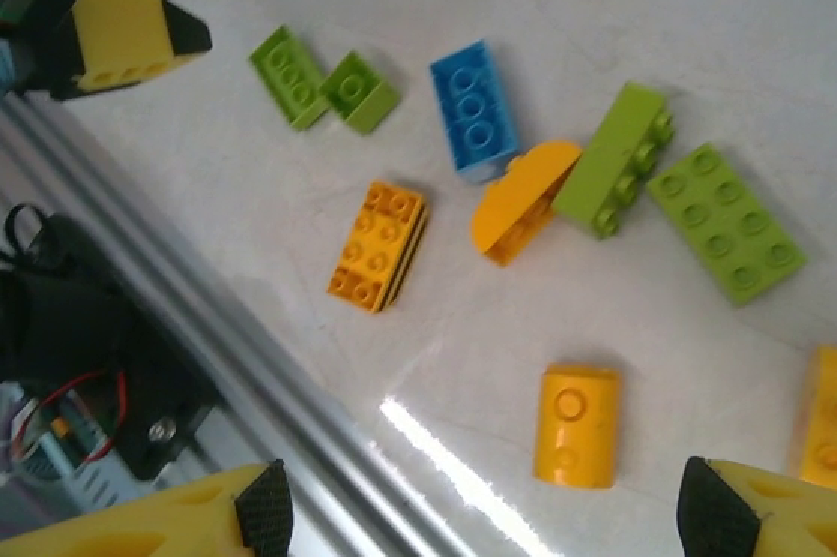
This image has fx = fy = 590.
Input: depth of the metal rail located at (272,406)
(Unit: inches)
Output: about 12.7 in
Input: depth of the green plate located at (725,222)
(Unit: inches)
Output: about 9.4 in
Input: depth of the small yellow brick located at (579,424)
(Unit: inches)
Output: about 9.2 in
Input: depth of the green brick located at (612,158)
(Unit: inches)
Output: about 9.8 in
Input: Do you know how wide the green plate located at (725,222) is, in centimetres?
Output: about 3.3 cm
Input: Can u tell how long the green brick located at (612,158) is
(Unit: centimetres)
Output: about 6.5 cm
